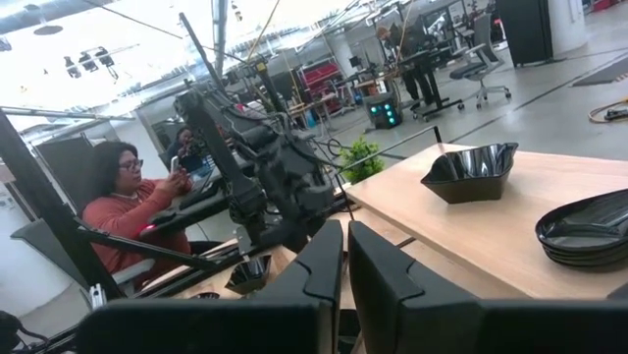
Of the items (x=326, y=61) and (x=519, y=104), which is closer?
(x=519, y=104)

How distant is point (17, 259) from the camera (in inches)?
126.54

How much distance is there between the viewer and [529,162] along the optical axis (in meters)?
0.376

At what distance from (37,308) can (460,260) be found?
4.594 metres

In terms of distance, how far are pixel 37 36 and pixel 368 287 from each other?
505.2cm

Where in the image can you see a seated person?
(124, 206)

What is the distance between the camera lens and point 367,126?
4.889 m

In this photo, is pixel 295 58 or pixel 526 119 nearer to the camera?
pixel 526 119

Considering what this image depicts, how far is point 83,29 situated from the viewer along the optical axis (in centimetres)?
378.9

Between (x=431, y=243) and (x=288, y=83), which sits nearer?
(x=431, y=243)

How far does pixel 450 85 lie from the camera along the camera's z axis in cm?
519.0

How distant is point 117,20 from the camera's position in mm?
3861

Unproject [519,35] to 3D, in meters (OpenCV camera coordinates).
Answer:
(3.156, -2.185, 4.897)

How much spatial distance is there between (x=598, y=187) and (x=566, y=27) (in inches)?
237.43

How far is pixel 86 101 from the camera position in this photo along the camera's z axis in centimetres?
401.1

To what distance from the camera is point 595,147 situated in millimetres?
2364

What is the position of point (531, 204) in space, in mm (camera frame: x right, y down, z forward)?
(202, 24, 297)

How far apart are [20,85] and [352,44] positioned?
4160mm
